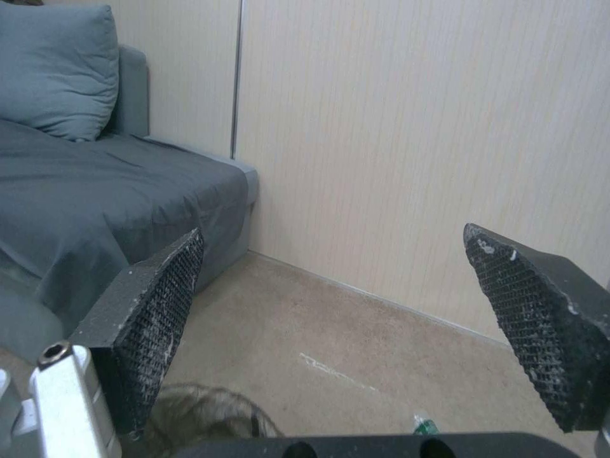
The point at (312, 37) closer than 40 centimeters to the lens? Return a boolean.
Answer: False
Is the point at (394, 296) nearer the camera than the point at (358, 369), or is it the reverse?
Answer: The point at (358, 369).
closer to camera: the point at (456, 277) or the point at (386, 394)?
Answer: The point at (386, 394).
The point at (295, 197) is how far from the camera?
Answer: 121.5 centimeters.
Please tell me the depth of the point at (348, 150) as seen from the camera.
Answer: 110.9 centimeters.
